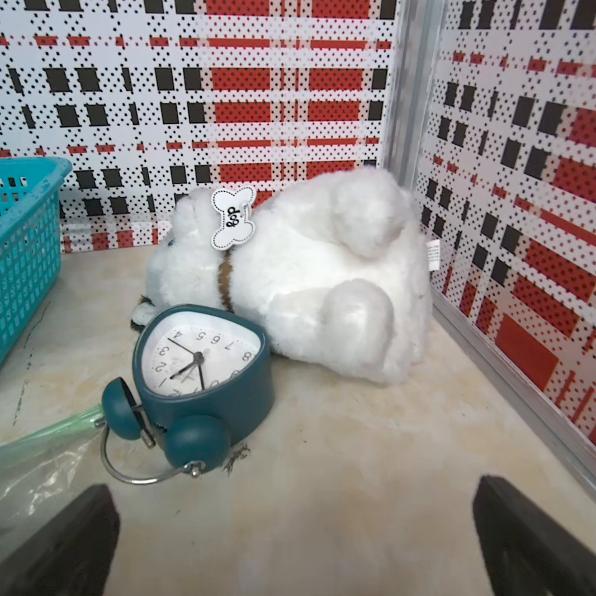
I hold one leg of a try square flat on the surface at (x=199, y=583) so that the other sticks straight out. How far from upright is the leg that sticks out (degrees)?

approx. 0°

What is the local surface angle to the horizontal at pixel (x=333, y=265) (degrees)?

approx. 39°

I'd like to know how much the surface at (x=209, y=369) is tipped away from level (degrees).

approx. 11°

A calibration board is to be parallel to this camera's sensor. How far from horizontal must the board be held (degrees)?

approx. 56°

